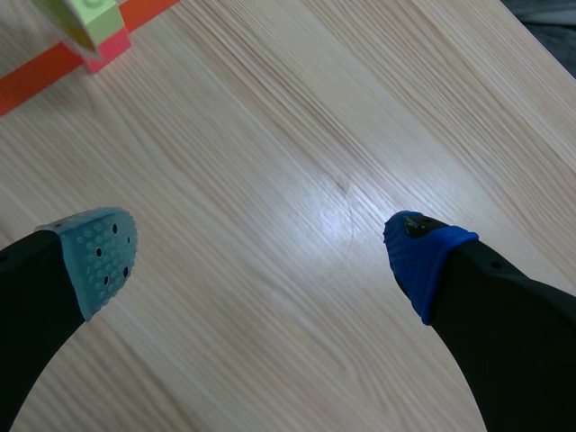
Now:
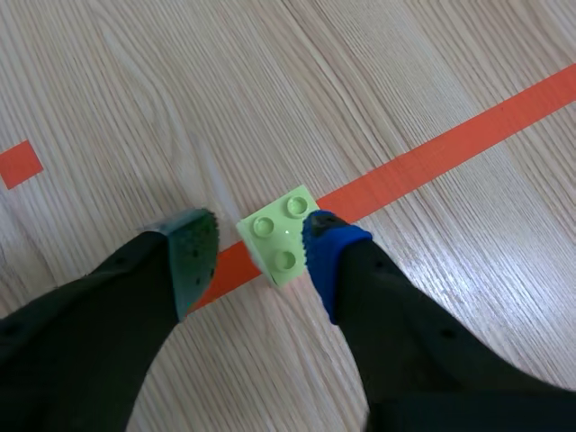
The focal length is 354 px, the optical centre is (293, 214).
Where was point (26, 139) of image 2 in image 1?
out of view
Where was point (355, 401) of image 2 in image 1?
[178, 137]
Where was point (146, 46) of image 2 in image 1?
out of view
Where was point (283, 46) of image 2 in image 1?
out of view
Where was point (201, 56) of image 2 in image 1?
out of view
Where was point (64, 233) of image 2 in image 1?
out of view
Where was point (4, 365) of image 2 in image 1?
on the gripper
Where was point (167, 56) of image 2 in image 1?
out of view
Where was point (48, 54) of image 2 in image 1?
out of view
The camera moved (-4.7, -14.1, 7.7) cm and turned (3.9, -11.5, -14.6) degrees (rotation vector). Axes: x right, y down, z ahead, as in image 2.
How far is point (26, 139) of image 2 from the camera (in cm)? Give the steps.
Same point in image 1: out of view, so can't triangulate
Depth by eye ≈ 19.4 cm
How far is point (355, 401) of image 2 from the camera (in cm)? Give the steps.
Same point in image 1: (178, 137)
Lens distortion: small
Corrected for the turn = (178, 137) rotated by (-3.9, 11.5, 14.6) degrees = (272, 148)
Parallax in y = 148 - 401 = -253 px
Pixels from centre = 148 - 214 = -66 px
Depth = (focal length · move down - pixels from centre · move ahead) / parallax = (354 · (-14.1) - (-66) · 7.7) / (-253) = (-4991.4 - (-508.2)) / (-253) = -4483.2 / (-253) = 17.7 cm
